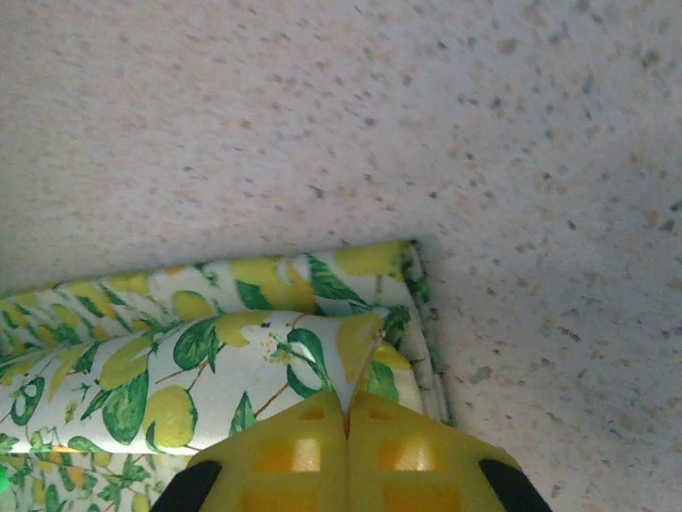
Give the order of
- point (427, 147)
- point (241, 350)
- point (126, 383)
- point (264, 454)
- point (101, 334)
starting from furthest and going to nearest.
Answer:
point (101, 334) → point (126, 383) → point (241, 350) → point (427, 147) → point (264, 454)

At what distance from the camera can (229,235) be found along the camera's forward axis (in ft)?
0.544

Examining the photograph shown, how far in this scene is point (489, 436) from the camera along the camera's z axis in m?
0.116

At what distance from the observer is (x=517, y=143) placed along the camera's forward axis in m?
0.101

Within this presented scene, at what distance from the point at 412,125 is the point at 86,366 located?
0.574 ft

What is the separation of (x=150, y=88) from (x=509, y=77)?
0.501 feet

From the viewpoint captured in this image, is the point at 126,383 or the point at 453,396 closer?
the point at 453,396

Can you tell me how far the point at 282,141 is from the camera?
0.470ft

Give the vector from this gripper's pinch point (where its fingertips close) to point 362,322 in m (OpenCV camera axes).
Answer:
(0.004, -0.018, 0.021)

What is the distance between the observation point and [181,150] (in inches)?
6.92

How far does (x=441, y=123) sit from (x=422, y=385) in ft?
0.238

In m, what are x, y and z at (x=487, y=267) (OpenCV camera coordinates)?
(0.038, 0.002, 0.109)

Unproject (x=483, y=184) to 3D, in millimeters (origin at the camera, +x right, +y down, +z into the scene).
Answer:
(36, -20, 107)

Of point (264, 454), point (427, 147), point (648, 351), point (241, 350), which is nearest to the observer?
point (264, 454)

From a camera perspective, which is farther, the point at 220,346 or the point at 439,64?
the point at 220,346

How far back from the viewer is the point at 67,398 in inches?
7.23

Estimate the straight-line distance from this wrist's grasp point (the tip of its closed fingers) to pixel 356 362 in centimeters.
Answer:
1.2

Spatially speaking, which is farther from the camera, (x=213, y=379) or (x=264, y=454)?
(x=213, y=379)

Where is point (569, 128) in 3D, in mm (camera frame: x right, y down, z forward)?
(52, -30, 94)

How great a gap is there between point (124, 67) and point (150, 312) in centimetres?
11.4

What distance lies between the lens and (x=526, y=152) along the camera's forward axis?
100mm

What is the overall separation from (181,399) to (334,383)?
0.253ft

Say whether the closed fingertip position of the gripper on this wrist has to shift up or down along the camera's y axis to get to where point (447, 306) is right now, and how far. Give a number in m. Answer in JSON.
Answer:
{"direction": "up", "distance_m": 0.022}

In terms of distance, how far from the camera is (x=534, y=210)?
10.1 centimetres

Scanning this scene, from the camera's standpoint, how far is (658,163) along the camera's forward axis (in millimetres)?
86

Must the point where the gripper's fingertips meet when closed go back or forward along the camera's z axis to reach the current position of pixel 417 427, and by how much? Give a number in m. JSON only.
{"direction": "back", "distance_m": 0.020}

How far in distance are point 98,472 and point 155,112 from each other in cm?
20.5
